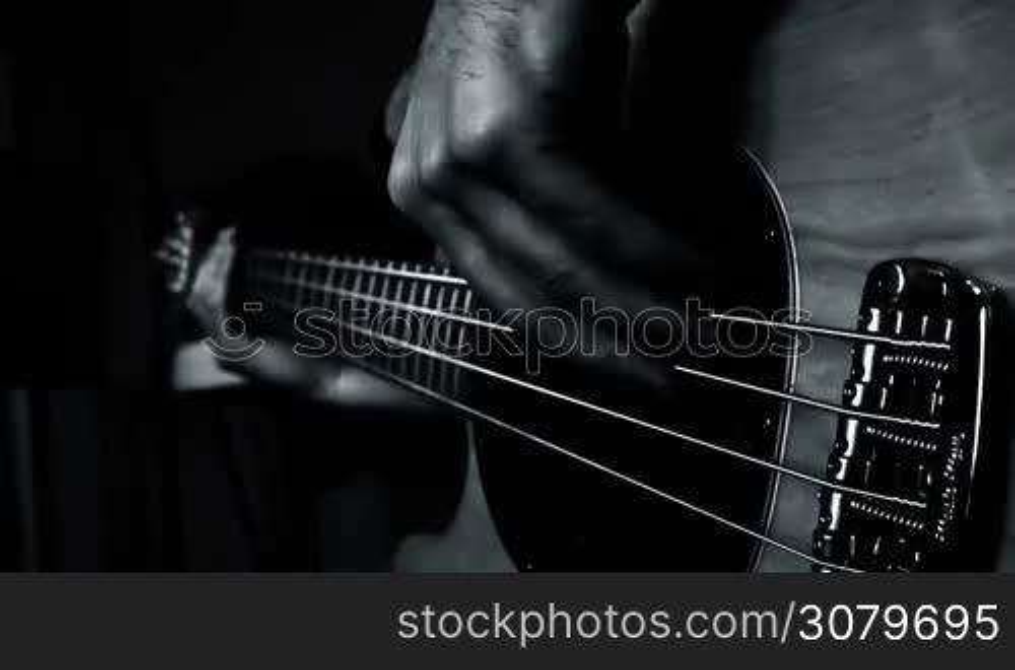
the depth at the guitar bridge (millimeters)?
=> ~366 millimetres.
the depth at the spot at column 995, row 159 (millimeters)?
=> ~362 millimetres.
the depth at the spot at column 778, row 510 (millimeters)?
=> ~420 millimetres.
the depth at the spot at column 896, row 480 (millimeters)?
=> ~375 millimetres.
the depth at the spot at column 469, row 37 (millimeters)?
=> ~441 millimetres.
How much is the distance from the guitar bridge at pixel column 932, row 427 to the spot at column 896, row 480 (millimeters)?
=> ~18 millimetres.
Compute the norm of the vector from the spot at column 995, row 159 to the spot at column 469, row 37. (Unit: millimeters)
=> ~156 millimetres.
